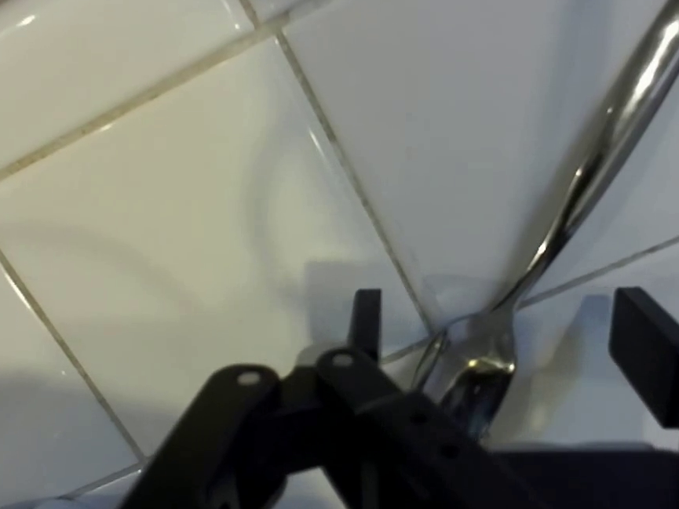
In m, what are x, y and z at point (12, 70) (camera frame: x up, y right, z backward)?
(0.053, -0.093, -0.176)

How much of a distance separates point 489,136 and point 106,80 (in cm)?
11.2

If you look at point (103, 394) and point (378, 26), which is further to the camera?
point (103, 394)

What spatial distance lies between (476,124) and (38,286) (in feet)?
0.488

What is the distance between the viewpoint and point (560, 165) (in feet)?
0.533

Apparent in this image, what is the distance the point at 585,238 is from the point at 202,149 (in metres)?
0.118

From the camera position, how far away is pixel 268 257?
0.184 metres

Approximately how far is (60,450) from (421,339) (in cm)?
13.6

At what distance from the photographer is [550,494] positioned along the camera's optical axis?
0.082m

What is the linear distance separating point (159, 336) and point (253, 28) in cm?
10.3

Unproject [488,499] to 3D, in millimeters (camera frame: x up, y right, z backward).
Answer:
(-32, 19, -73)

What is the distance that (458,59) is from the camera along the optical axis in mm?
158

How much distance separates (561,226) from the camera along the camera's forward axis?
0.548 feet

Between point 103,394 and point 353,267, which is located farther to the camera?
point 103,394

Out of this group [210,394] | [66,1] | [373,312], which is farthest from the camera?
[66,1]

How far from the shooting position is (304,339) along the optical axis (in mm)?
191

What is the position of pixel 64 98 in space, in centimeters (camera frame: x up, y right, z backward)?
(4.6, -7.9, -17.6)

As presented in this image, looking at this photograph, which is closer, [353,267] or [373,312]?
[373,312]

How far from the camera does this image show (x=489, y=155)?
6.48 inches

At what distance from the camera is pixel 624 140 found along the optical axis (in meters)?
0.156

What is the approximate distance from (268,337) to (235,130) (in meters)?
0.067

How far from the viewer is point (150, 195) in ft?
0.598

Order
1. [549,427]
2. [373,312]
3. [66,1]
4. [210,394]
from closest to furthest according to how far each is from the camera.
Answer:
1. [210,394]
2. [373,312]
3. [66,1]
4. [549,427]
